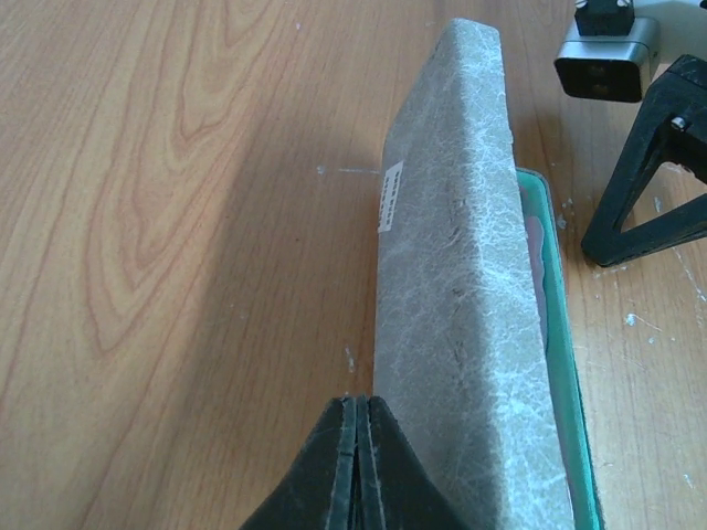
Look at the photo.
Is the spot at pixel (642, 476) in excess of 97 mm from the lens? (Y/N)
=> Y
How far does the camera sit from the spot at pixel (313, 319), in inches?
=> 6.7
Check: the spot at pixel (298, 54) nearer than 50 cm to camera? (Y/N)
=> Y
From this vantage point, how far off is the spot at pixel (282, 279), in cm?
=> 17.5
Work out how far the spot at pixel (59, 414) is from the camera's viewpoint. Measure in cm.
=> 13.9
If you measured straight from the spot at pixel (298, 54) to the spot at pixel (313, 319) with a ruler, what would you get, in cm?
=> 15.2
